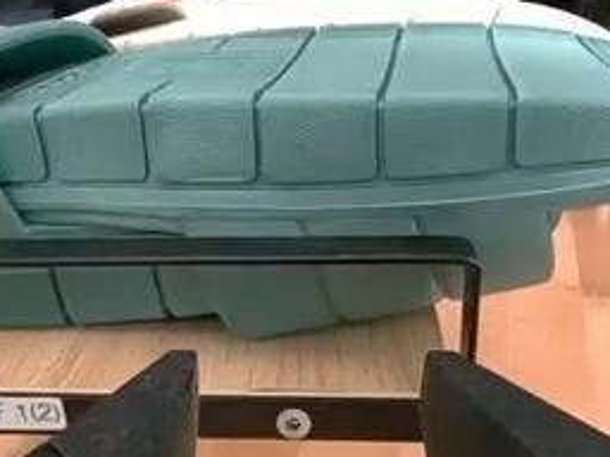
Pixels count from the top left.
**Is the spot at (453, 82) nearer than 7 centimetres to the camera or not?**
No

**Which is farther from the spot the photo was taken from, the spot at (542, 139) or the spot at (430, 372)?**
The spot at (542, 139)

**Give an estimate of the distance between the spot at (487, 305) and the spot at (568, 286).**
6.6 centimetres

